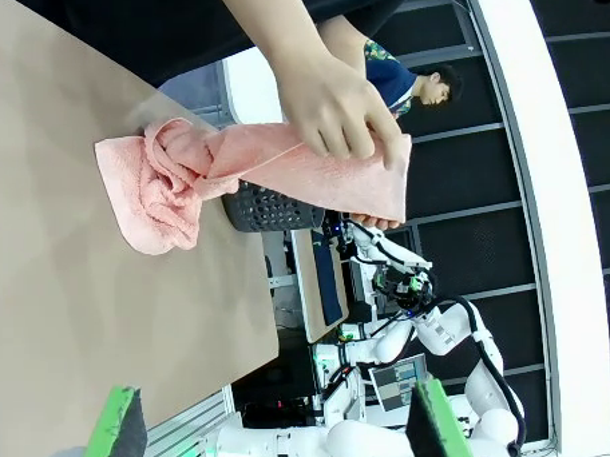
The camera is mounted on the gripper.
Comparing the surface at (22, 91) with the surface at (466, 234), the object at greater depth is the surface at (466, 234).
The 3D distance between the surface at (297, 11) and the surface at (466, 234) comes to 4.58 m.
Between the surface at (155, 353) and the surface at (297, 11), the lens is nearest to the surface at (297, 11).
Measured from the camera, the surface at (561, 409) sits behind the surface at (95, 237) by 3.59 m.
